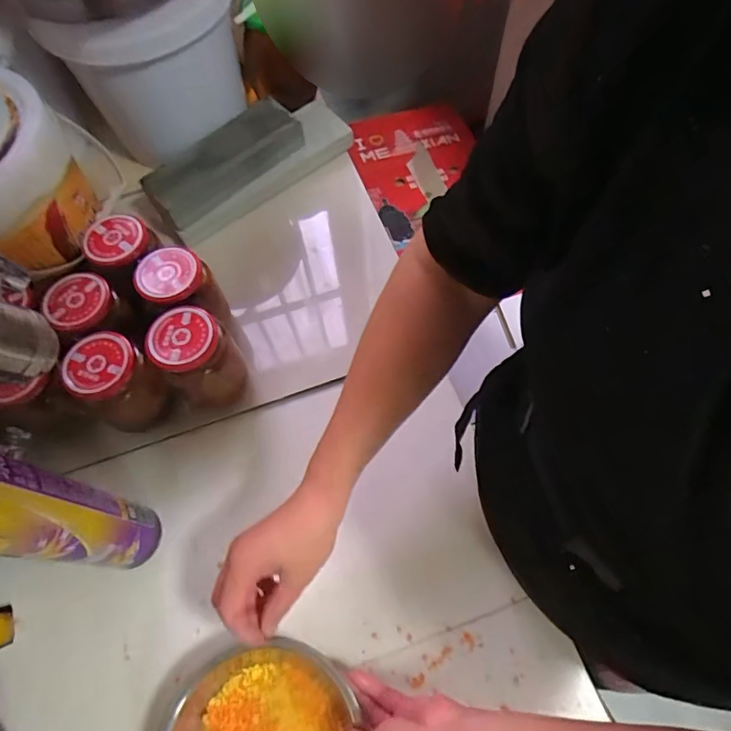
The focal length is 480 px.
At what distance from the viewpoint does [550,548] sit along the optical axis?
1.133 feet

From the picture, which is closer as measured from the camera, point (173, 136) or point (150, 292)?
point (150, 292)

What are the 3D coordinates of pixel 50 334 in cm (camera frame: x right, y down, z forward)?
(-24.0, -2.3, 36.9)

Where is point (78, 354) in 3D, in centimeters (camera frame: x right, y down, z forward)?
(-29.1, -1.1, 49.0)

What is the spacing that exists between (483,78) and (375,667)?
3.999 ft

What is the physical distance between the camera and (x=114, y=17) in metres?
0.52

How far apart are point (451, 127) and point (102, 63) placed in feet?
1.96

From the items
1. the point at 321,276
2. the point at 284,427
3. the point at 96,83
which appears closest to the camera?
the point at 284,427

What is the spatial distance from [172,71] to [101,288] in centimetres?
31.8

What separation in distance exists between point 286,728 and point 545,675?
242 millimetres

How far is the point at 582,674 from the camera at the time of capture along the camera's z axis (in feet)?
1.49

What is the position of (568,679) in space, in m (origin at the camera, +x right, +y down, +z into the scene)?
(0.189, 0.293, 0.452)

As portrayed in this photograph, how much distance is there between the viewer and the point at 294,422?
570 mm

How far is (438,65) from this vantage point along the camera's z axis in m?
1.05

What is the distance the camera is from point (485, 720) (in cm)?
32.4

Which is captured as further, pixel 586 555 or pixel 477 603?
pixel 477 603

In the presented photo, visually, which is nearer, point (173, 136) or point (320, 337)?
point (173, 136)

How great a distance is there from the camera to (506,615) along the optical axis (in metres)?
0.48

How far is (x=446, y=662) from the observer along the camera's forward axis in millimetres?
464

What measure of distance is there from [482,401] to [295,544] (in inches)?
8.03

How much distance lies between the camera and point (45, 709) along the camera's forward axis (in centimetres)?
45.9

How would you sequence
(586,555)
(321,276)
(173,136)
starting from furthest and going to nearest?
(321,276) > (173,136) > (586,555)

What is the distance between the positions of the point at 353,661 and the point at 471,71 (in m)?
1.18
